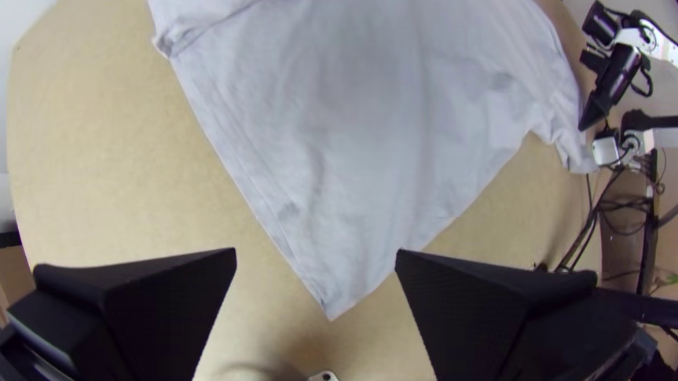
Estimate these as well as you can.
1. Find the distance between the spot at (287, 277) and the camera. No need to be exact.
about 9 inches
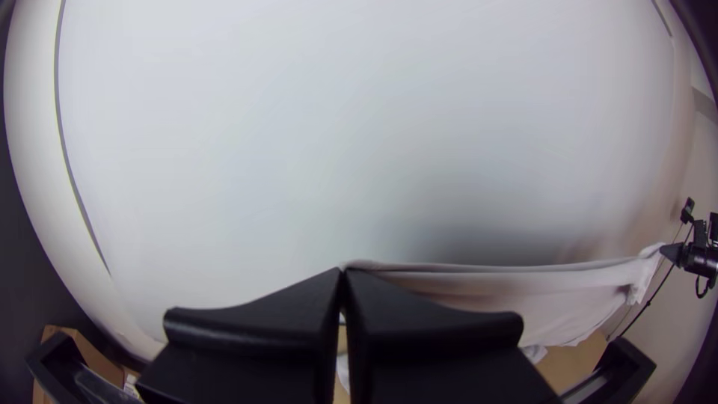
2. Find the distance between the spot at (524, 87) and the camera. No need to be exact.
about 6 inches
